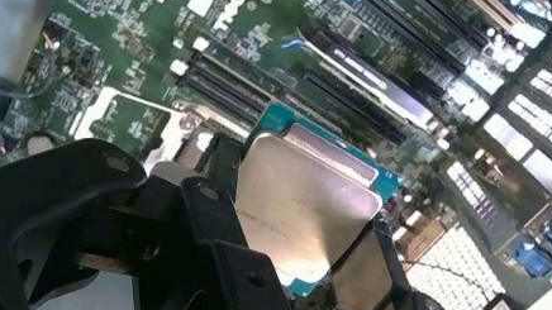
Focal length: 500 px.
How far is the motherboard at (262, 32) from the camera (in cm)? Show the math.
Actual size ≈ 31.6 cm
Opposite edges: (52, 13), (526, 57)
Size in the image = sqrt((526 - 52)^2 + (57 - 13)^2) = 476 px
Depth = focal length * actual size / size in the image = 500 * 31.6 / 476 = 33.2 cm
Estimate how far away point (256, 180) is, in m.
0.138
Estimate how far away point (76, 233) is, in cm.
9.5
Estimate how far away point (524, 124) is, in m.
0.331
